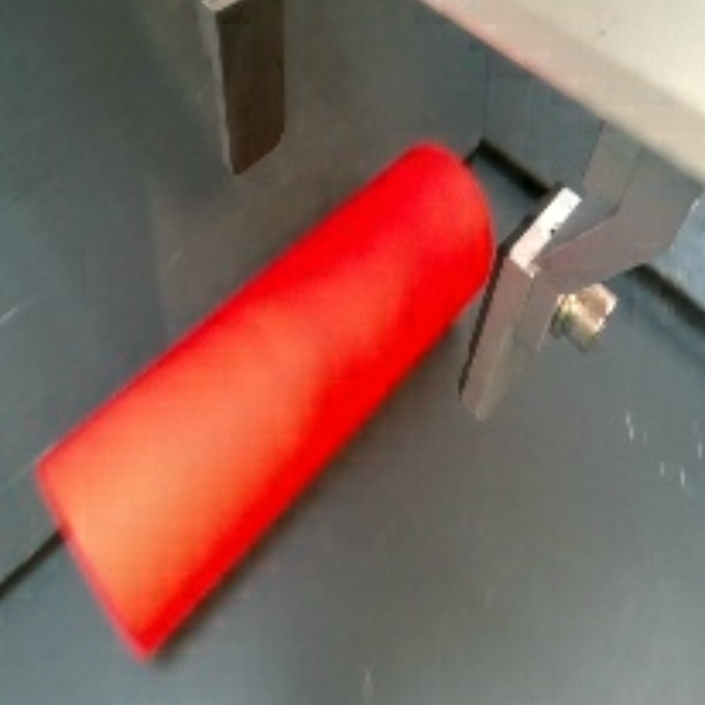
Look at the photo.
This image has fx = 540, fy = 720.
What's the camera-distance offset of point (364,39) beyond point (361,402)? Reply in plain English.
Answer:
Something like 50 mm.
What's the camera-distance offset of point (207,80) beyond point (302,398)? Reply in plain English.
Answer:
Something like 29 mm.
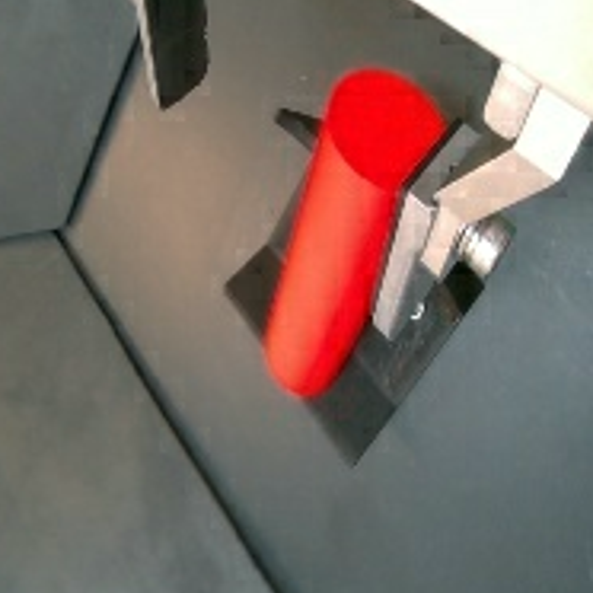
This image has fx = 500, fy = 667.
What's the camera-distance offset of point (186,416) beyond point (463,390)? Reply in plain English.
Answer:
Something like 101 mm.
